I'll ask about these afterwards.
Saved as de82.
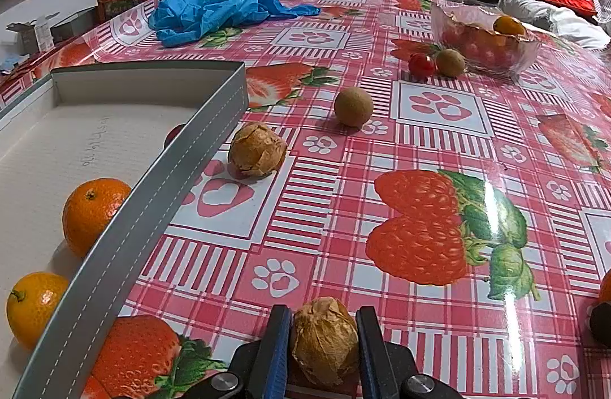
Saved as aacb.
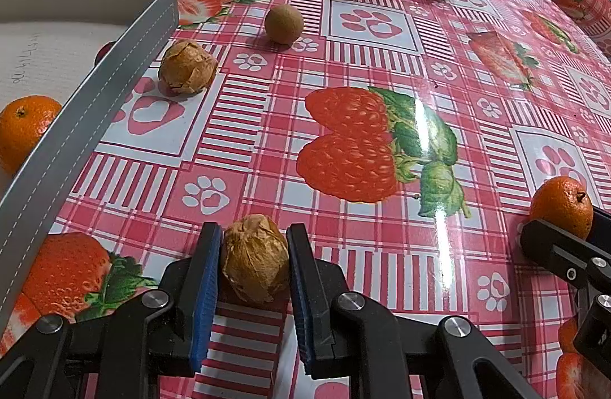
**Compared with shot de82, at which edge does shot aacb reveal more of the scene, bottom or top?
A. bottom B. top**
A

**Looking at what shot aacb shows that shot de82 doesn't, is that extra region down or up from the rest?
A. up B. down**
B

